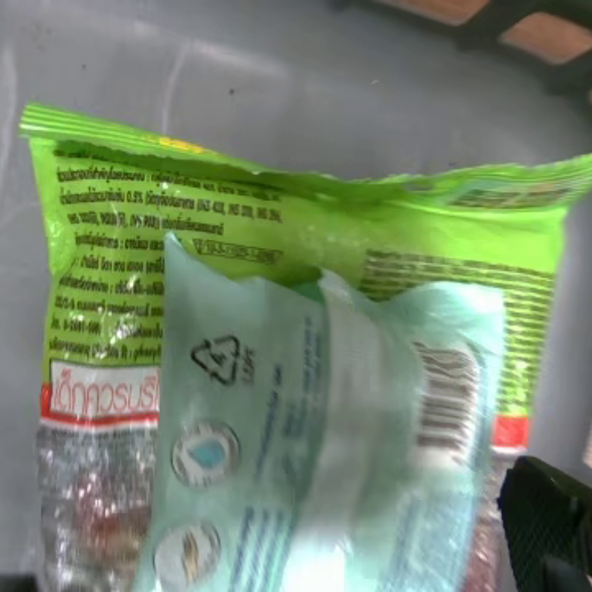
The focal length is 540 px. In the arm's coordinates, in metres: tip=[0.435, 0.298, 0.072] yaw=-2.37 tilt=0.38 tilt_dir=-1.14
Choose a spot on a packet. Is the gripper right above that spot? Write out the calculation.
Packet: pixel (405, 231)
Going straight down, the gripper lands at: (209, 397)
Gap right in the picture ≈ 0.050 m
Gap up in the picture ≈ 0.047 m
Picture right, in the arm's axes = (cos(yaw), sin(yaw)) = (cos(-2.37), sin(-2.37)) = (-0.717, -0.697)
Picture up, in the arm's axes = (-sin(yaw), cos(yaw)) = (0.697, -0.717)
Move = gap right × picture right + gap up × picture up = 0.050 × (-0.717, -0.697) + 0.047 × (0.697, -0.717) = (-0.003, -0.069) m
Goal = tip + move = (0.435, 0.298) + (-0.003, -0.069) = (0.432, 0.229) m
Distance to move = √((-0.003)² + (-0.069)²) = 0.069 m
Lined up (within 0.02 m)? 0.069 ≥ 0.02, so no
